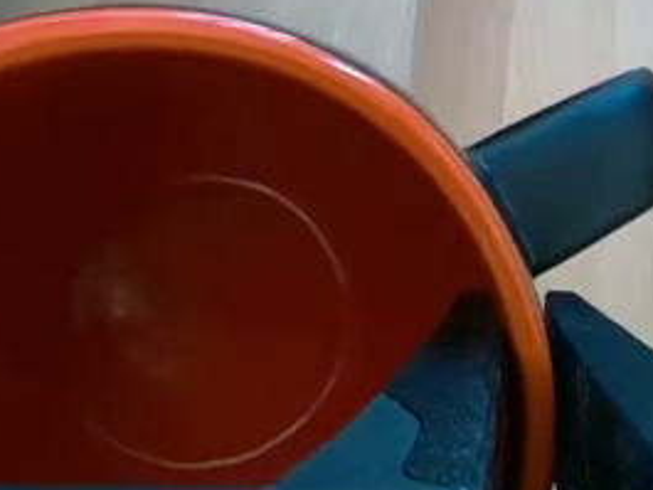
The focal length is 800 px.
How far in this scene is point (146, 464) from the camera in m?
0.144

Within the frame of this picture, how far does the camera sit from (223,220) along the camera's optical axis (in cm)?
14.0

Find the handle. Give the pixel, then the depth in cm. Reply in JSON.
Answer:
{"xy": [585, 163], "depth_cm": 11.3}

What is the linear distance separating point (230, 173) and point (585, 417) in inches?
3.00

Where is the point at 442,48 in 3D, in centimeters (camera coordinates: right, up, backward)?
(5.1, 8.7, -34.3)

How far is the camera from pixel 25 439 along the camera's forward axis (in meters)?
0.136

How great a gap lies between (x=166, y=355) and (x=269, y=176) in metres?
0.036

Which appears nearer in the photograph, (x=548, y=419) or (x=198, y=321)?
(x=548, y=419)

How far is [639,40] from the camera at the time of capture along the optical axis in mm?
337

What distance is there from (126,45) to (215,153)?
0.044 m

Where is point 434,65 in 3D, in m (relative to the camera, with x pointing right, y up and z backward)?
(0.048, 0.079, -0.343)

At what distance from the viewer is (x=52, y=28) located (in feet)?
0.280

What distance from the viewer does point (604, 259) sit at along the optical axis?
32.9cm

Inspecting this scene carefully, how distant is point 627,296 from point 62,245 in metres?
0.256

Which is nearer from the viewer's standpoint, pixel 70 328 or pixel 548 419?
pixel 548 419

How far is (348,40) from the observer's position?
198mm

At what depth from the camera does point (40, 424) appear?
5.45 inches

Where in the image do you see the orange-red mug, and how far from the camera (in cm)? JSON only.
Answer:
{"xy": [139, 299], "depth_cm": 14.3}

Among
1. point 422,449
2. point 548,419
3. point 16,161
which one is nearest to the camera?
point 422,449
